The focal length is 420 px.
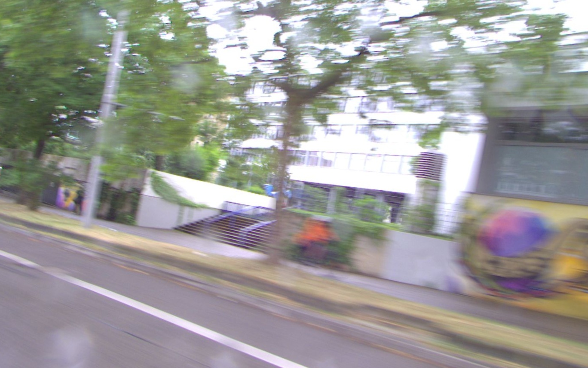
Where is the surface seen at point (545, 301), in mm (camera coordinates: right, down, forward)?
(6916, 3092, 11119)

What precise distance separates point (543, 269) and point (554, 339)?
5.37 m

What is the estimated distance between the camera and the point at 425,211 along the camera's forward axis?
17063 millimetres

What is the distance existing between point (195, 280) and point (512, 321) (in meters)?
6.62

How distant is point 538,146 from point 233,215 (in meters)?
19.7

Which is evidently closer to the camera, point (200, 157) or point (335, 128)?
point (335, 128)

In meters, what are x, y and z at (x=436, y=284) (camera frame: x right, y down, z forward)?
(4.71, 3.19, 13.64)

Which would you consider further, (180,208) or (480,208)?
(180,208)

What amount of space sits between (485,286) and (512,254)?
1.19 metres

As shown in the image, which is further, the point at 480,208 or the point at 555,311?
the point at 480,208

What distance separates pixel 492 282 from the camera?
12.2 meters

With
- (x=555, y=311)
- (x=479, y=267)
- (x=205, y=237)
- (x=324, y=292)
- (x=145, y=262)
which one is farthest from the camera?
(x=205, y=237)

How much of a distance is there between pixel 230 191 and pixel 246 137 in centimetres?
1697

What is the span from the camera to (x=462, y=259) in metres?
13.0

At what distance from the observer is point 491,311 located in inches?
385

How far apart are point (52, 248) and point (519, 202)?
12737mm

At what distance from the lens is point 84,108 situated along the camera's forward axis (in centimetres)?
1695

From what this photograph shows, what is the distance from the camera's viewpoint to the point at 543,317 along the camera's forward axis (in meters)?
9.76

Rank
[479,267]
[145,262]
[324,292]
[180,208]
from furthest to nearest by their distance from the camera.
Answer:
[180,208] → [479,267] → [145,262] → [324,292]

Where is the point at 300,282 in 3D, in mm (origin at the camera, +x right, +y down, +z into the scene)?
(124, 1875, 8245)

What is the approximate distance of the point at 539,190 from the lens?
1209cm

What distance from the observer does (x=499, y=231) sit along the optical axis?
1238 centimetres

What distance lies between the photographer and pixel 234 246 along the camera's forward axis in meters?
21.6
